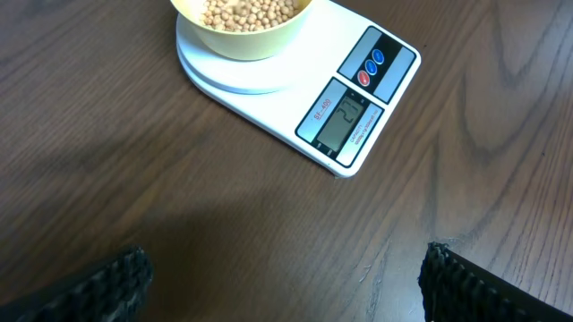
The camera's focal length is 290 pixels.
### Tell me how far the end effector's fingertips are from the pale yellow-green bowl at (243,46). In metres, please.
The gap from the gripper tips to the pale yellow-green bowl at (243,46) is around 0.174 meters.

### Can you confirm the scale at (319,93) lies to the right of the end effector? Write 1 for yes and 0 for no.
1

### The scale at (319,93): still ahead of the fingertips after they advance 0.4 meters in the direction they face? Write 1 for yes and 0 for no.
0

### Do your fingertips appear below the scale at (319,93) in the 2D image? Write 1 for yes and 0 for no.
1.

